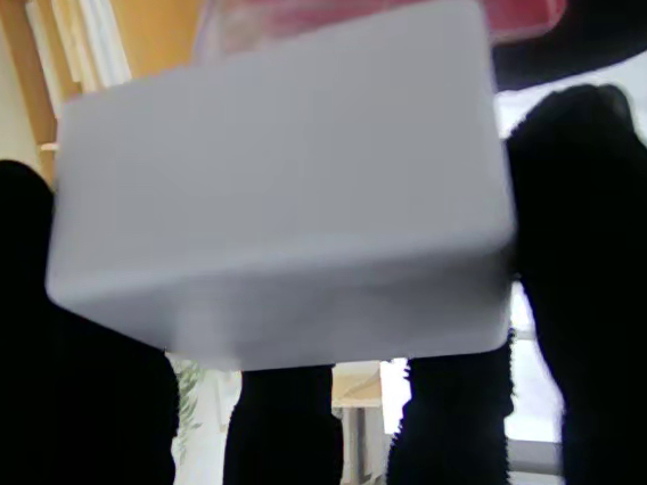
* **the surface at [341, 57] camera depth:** 8.0 cm
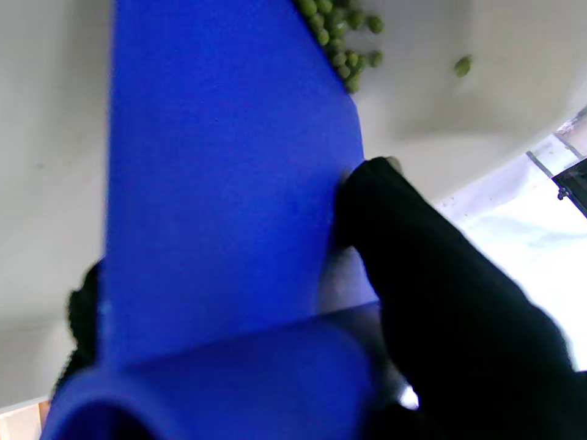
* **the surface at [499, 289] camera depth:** 6.6 cm
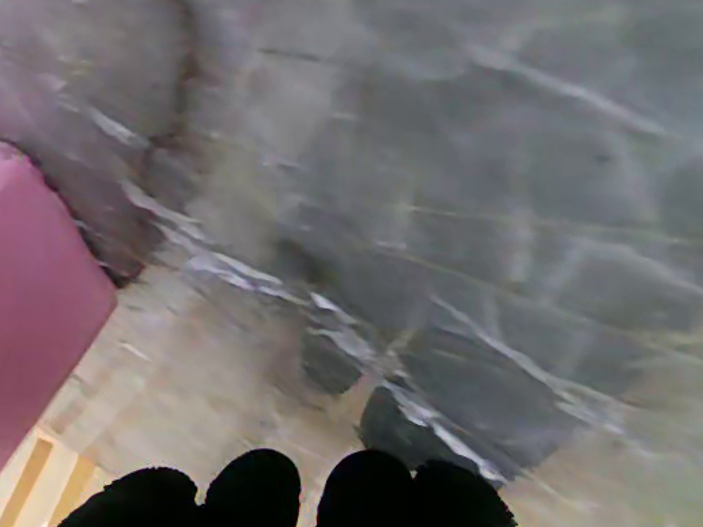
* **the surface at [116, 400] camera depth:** 27.7 cm
